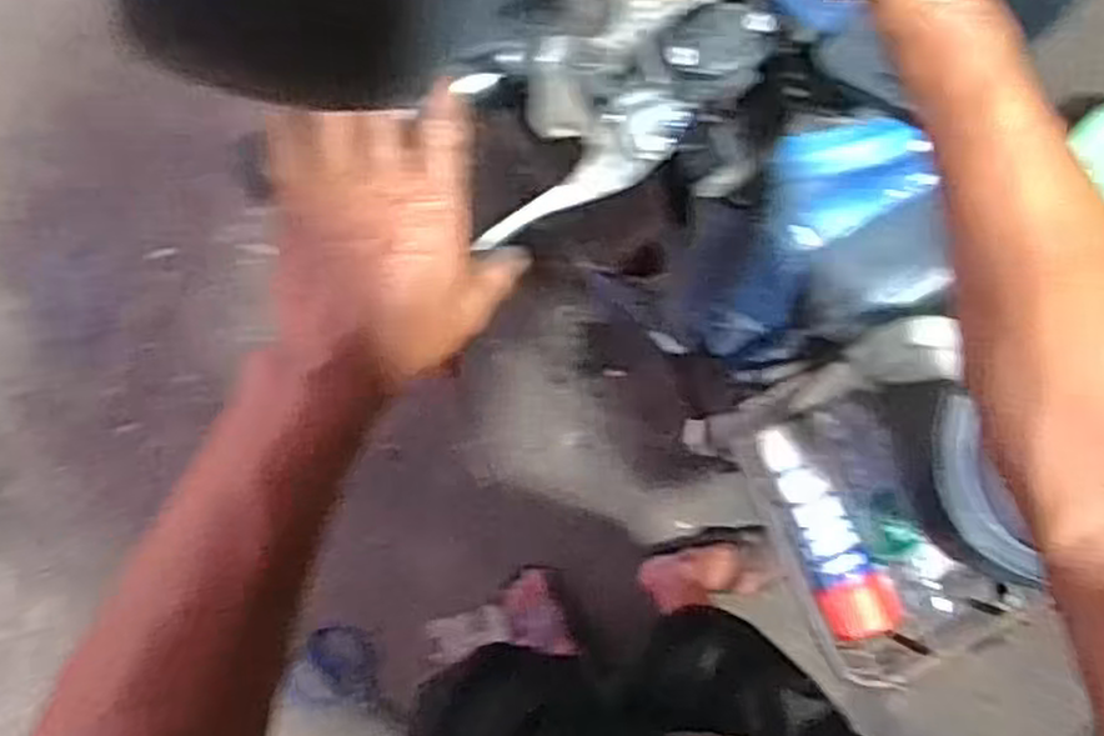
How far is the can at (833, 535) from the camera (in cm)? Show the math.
Edges: (771, 427), (877, 638)
True size ~ 20.6 cm
Size in pixels = sqrt((877 - 771)**2 + (638 - 427)**2) = 236 px
Focal length ~ 940 px
Distance from the camera = focal length * true size / size in pixels = 940 * 20.6 / 236 = 82.1 cm
